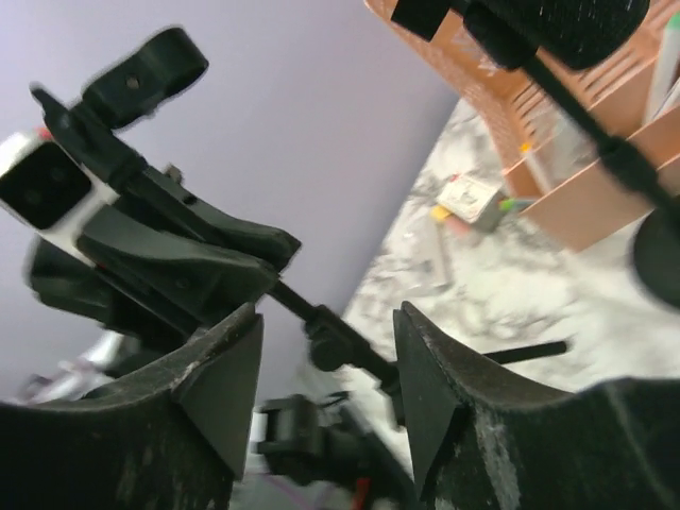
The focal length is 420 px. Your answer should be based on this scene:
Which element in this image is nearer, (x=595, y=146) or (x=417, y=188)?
(x=595, y=146)

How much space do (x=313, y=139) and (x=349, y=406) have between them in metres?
0.452

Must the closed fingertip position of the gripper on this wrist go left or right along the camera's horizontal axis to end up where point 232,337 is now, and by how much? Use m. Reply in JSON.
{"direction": "left", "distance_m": 0.023}

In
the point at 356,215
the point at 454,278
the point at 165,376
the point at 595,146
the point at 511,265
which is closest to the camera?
the point at 165,376

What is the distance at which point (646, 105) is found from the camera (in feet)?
1.182

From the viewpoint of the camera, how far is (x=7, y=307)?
2.031ft

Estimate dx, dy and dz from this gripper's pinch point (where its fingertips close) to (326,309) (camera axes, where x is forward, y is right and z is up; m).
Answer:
(0.079, -0.003, -0.009)

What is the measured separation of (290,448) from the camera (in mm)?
457

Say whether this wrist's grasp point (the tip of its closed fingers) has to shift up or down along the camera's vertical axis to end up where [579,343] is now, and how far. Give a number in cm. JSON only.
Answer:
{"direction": "down", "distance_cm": 5.9}

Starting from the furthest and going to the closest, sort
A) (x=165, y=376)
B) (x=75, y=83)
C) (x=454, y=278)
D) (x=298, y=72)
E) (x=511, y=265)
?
1. (x=298, y=72)
2. (x=75, y=83)
3. (x=454, y=278)
4. (x=511, y=265)
5. (x=165, y=376)

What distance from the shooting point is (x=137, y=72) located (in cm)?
19.9

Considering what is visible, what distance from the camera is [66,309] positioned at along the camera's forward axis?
1.021ft

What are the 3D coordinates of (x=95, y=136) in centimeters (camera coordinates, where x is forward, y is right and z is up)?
(22.7, -13.7, 6.7)

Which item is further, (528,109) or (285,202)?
(285,202)

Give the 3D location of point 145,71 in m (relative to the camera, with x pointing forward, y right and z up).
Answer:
(0.199, -0.096, 0.090)

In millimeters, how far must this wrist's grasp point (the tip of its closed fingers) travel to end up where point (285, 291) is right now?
74

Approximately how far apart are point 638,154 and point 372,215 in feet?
1.852

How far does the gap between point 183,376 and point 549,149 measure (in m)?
0.394

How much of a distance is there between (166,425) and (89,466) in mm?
14

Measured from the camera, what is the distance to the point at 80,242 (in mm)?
224

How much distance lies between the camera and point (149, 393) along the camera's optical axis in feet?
0.229

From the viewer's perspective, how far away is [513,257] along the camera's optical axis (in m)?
0.489

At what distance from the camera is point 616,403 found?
33mm

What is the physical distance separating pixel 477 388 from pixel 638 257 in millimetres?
362

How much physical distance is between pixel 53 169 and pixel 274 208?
516 millimetres

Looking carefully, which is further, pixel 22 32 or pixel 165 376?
pixel 22 32

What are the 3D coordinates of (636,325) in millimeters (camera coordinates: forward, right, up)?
(342, 244, -56)
